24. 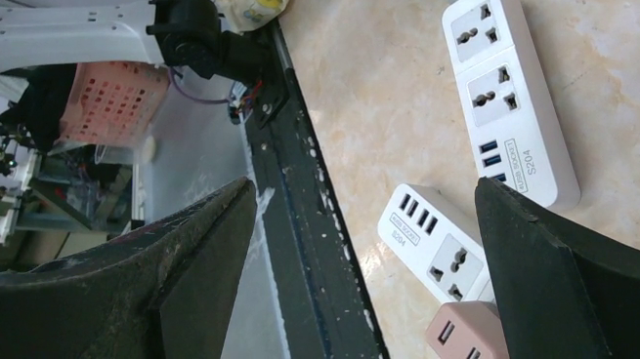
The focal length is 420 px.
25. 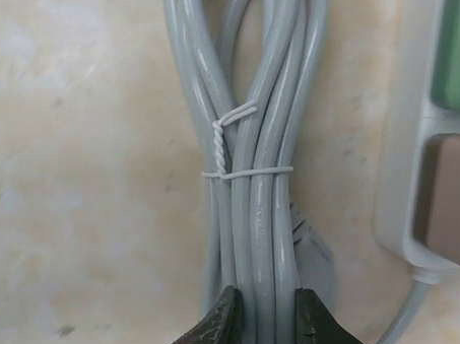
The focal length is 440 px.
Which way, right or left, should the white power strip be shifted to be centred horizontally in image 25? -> left
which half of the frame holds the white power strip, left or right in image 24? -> right
